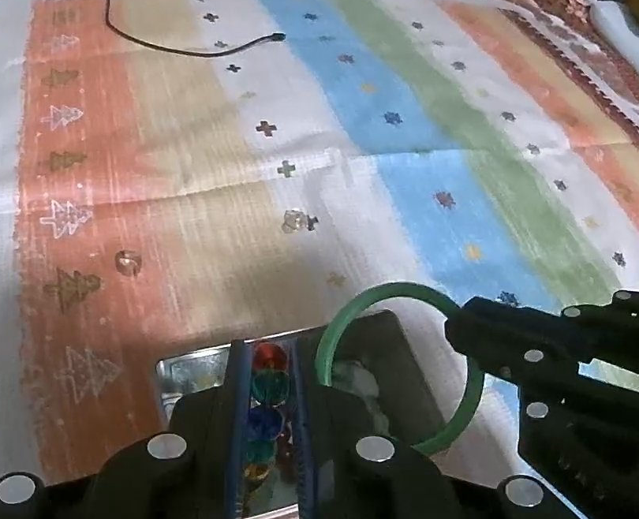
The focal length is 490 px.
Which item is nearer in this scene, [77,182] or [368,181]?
[77,182]

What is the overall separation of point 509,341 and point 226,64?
0.45m

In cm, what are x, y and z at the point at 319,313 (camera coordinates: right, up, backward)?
(0.0, -3.9, -34.6)

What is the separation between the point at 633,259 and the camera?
473 mm

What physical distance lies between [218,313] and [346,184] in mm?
168

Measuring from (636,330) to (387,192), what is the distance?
29.5 centimetres

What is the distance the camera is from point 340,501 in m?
0.07

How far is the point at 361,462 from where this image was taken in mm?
76

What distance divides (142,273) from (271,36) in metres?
0.37

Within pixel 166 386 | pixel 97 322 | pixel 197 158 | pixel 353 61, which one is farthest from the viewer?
pixel 353 61

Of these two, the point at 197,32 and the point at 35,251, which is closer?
the point at 35,251

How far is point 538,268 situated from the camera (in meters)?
0.42

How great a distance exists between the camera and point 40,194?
339mm

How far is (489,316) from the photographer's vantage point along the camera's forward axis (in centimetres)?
18.5

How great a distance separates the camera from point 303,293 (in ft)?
1.16

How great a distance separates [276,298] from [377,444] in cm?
26.6

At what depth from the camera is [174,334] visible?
0.31 m

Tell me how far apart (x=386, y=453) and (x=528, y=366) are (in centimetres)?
9.4

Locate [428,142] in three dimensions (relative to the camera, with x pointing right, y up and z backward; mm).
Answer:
(115, 120, -487)

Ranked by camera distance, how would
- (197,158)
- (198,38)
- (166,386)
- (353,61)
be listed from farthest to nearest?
(353,61) → (198,38) → (197,158) → (166,386)

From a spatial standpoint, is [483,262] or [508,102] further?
[508,102]

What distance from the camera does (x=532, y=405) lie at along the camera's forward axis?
13.3 centimetres

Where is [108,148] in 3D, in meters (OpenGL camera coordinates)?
(-0.183, 0.097, -0.388)
